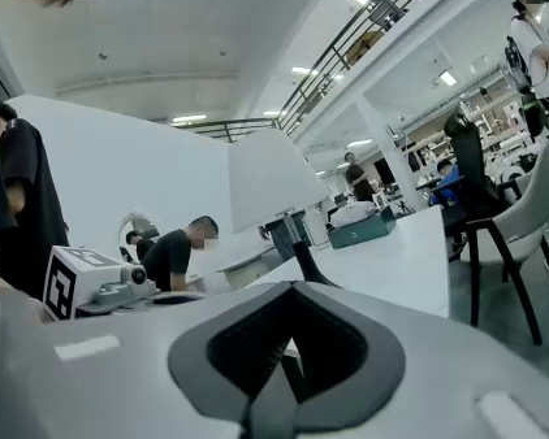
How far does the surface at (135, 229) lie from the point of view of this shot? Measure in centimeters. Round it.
183
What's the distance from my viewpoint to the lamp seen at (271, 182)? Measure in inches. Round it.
13
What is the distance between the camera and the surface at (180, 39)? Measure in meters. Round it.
3.35
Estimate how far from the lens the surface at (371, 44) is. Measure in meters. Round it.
2.26
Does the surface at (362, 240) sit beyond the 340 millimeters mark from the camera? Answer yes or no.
Yes.
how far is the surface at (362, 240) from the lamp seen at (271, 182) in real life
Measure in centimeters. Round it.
50
